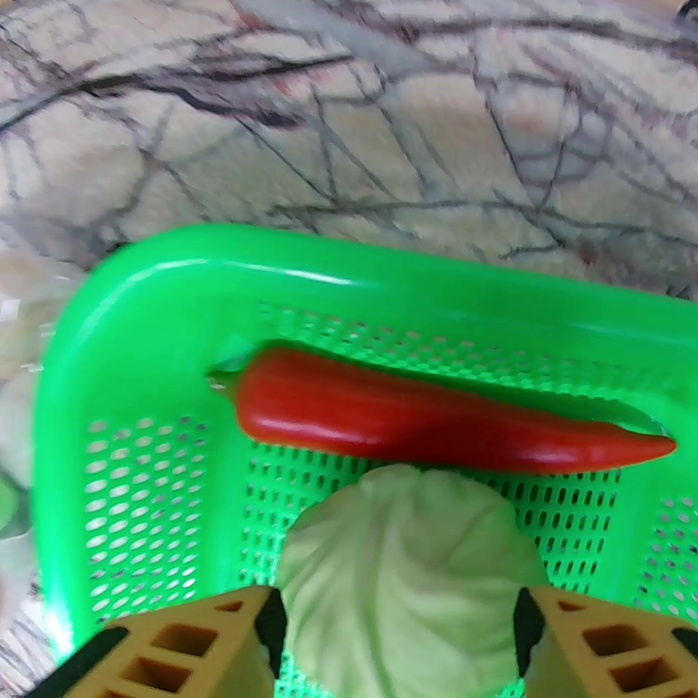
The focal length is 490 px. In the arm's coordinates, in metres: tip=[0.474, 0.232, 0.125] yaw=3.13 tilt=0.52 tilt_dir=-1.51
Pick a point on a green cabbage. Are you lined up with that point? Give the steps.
Green cabbage: at (406, 570)
Where the gripper would land: (419, 490)
Error right in the picture ≈ -0.003 m
Error up in the picture ≈ -0.019 m
Picture right, in the arm's axes = (cos(yaw), sin(yaw)) = (cos(3.13), sin(3.13)) = (-1.000, 0.012)
Picture up, in the arm's axes = (-sin(yaw), cos(yaw)) = (-0.012, -1.000)
Move = error right × picture right + error up × picture up = -0.003 × (-1.000, 0.012) + (-0.019) × (-0.012, -1.000) = (0.003, 0.019) m
New position = tip + move = (0.474, 0.232) + (0.003, 0.019) = (0.477, 0.251) m
Distance to move = √(0.003² + 0.019²) = 0.019 m
Lined up (within 0.02 m)? 0.019 < 0.02, so yes
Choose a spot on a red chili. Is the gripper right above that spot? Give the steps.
Red chili: at (420, 426)
Where the gripper would land: (419, 490)
Error right in the picture ≈ 0.000 m
Error up in the picture ≈ 0.017 m
Picture right, in the arm's axes = (cos(yaw), sin(yaw)) = (cos(3.13), sin(3.13)) = (-1.000, 0.012)
Picture up, in the arm's axes = (-sin(yaw), cos(yaw)) = (-0.012, -1.000)
Move = error right × picture right + error up × picture up = 0.000 × (-1.000, 0.012) + 0.017 × (-0.012, -1.000) = (0.000, -0.017) m
New position = tip + move = (0.474, 0.232) + (0.000, -0.017) = (0.474, 0.215) m
Distance to move = √(0.000² + (-0.017)²) = 0.017 m
Lined up (within 0.02 m)? 0.017 < 0.02, so yes
